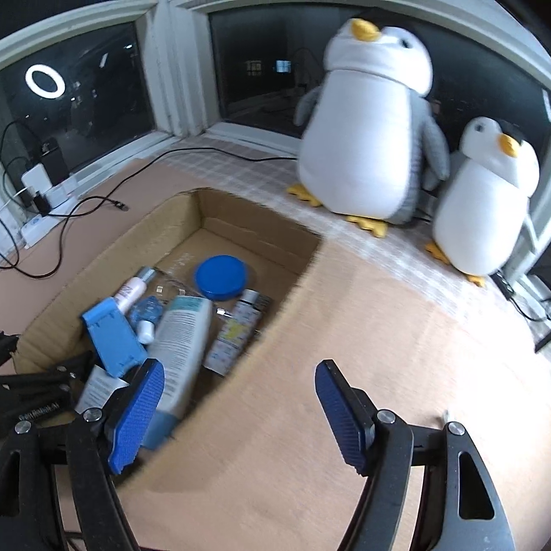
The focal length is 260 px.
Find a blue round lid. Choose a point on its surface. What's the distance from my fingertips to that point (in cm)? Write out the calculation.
Where the fingertips would meet: at (241, 366), depth ≈ 12.9 cm
Blue round lid: at (222, 275), depth ≈ 24.5 cm
Ahead = object depth - fingertip depth = 24.5 - 12.9 = 11.6 cm
Right of the fingertips ≈ -1.7 cm
Down from the fingertips ≈ -5.4 cm
Distance = sqrt(ahead^2 + right^2 + down^2) = sqrt(11.6^2 + (-1.7)^2 + (-5.4)^2) = 12.9 cm
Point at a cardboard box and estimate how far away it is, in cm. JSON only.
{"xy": [169, 221], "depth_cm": 27.2}
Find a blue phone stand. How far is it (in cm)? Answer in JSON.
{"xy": [115, 335], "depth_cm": 20.5}
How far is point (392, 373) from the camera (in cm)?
19.8
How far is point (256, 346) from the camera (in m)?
0.159
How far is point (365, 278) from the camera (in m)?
0.260
